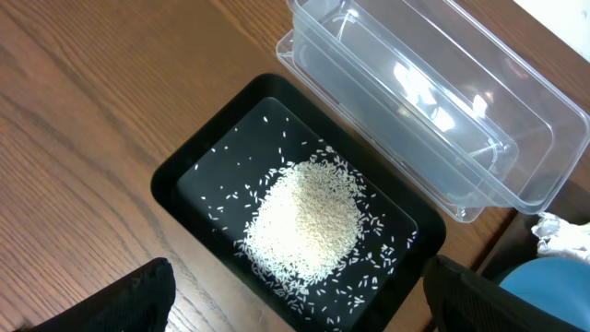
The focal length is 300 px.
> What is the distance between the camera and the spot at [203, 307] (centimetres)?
30.9 cm
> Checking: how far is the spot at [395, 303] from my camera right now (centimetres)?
31.4 cm
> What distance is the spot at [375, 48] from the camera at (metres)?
0.404 m
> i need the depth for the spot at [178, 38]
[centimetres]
37.7 cm
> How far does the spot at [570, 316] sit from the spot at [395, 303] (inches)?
8.8 in
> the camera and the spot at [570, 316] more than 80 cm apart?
no
